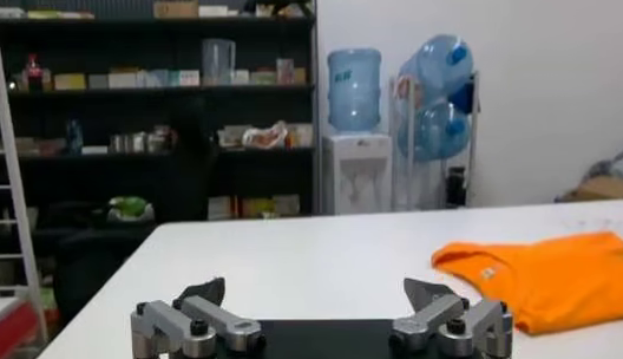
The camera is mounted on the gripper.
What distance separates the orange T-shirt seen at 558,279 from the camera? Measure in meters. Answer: Depth: 0.489m.
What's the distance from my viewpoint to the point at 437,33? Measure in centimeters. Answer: It's about 224.2cm away.
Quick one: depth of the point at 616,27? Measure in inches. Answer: Its depth is about 93.7in.
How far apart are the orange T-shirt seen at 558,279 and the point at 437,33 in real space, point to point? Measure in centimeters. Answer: They're about 203.2cm apart.
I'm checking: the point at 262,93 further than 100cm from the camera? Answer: yes
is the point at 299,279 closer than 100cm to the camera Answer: yes
